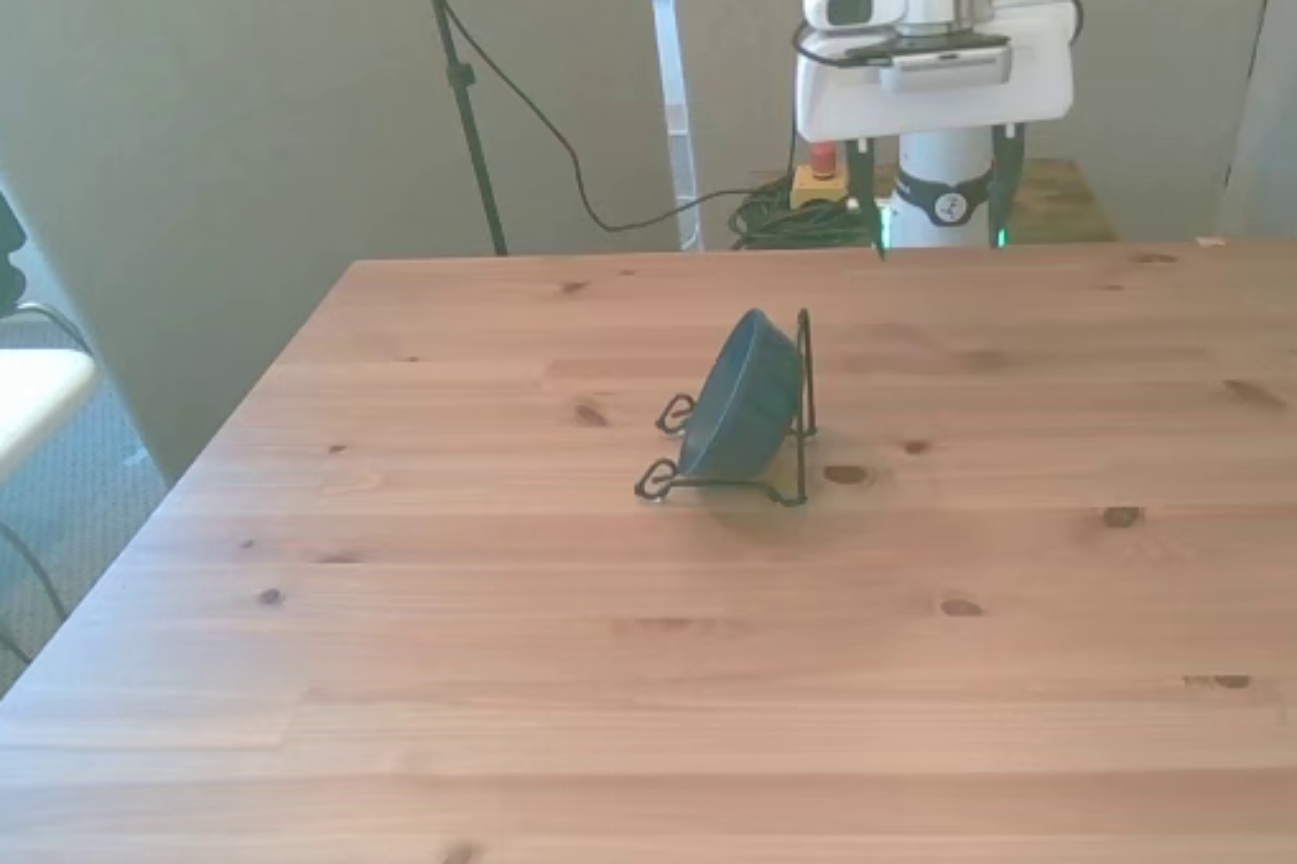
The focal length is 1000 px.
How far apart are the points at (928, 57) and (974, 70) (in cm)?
3.3
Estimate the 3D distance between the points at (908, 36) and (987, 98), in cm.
7.2
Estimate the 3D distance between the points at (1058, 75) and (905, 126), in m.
0.111
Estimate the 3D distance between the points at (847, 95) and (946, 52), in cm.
7.4
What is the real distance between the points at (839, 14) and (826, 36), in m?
0.019
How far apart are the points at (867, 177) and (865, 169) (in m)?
0.006
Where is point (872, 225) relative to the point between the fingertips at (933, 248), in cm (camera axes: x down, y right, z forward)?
-1.6, -4.9, -2.1
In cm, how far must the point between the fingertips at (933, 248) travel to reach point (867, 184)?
7.8
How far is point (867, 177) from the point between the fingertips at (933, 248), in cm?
8.2
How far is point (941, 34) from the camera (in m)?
0.676
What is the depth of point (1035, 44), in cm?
68.8
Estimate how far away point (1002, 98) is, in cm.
70.2
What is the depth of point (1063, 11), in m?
0.693
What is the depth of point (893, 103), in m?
0.701
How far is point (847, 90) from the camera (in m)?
0.696
